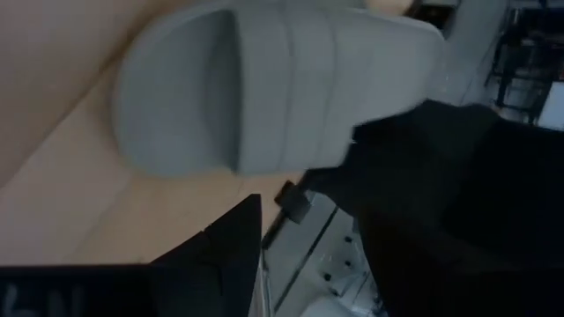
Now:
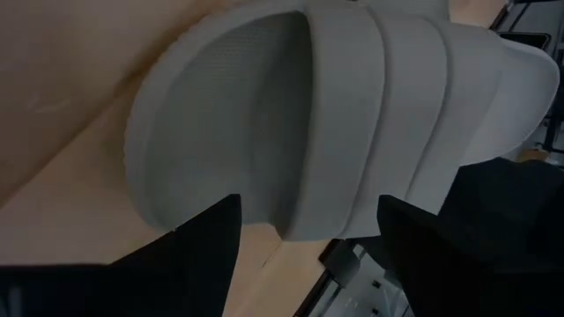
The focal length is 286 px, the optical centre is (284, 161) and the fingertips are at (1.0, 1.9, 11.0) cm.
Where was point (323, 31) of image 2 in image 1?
[245, 25]
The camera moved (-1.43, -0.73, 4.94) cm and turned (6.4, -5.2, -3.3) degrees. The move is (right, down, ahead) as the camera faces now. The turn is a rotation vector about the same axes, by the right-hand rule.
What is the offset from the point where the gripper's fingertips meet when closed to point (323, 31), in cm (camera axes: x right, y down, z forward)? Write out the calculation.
In image 1: (245, 25)
Lens distortion: small
With the camera's turn undone = (245, 25) rotated by (-6.4, 5.2, 3.3) degrees = (279, 62)
Shift in x = 279 - 323 = -44 px
Pixels from centre = 279 - 284 = -5 px
Depth = (focal length * move right - pixels from centre * move ahead) / shift = (286 * (-1.43) - (-5) * 4.94) / (-44) = (-408.98 - (-24.7)) / (-44) = -384.28 / (-44) = 8.7 cm
Right of the camera = (x - centre x) * depth / focal length = (323 - 284) * 8.7 / 286 = 1.2 cm
Down from the camera = (y - centre y) * depth / focal length = (31 - 161) * 8.7 / 286 = -4.0 cm
Offset = (right, down, depth) - fingertips = (1.2, -4.0, 8.7) - (1.0, 1.9, 11.0) = (0.2, -5.9, -2.3) cm
Would closing now pinch that exact spot? no
